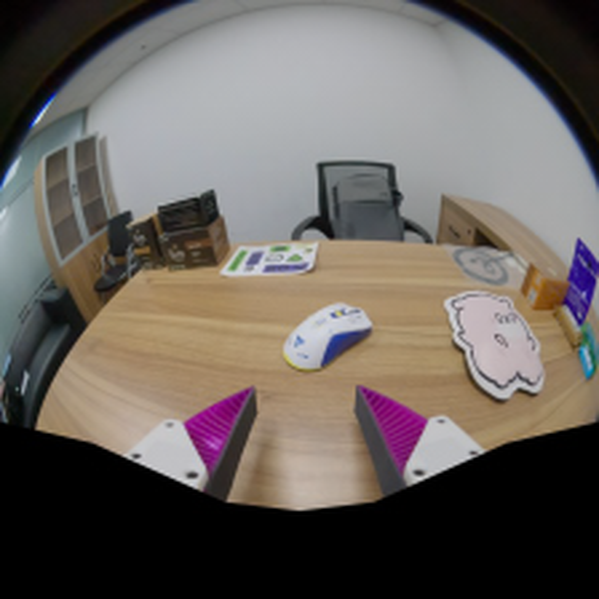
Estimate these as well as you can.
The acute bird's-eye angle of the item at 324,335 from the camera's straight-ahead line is 61 degrees.
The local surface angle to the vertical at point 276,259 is 90 degrees.
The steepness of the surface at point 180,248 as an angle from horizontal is 89 degrees.
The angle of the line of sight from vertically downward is 53 degrees.
